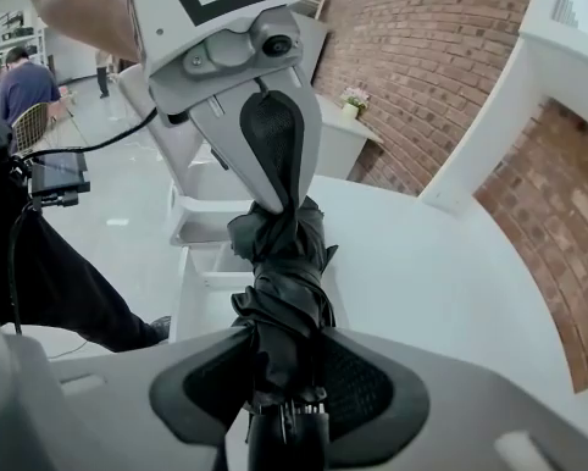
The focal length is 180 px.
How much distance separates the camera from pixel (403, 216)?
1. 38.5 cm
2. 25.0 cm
1
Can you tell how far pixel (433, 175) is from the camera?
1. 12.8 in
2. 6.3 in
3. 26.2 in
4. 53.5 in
3
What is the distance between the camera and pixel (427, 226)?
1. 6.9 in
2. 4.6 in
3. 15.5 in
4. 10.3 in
3
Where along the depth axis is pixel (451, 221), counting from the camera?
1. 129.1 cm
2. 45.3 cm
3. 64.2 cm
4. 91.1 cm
2
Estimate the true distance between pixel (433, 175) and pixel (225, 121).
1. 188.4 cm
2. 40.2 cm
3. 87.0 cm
3
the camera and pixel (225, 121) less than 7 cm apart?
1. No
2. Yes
1
